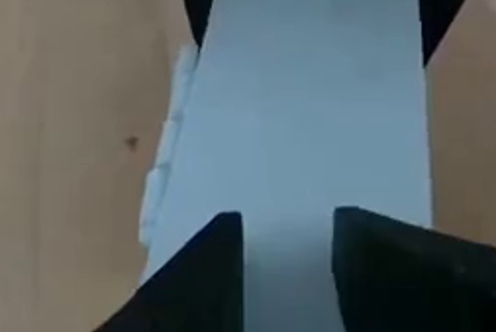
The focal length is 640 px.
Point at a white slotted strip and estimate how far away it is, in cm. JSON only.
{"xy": [300, 142], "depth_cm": 12.7}
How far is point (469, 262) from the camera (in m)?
0.070
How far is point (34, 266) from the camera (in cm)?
16.9
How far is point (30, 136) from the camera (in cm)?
19.8
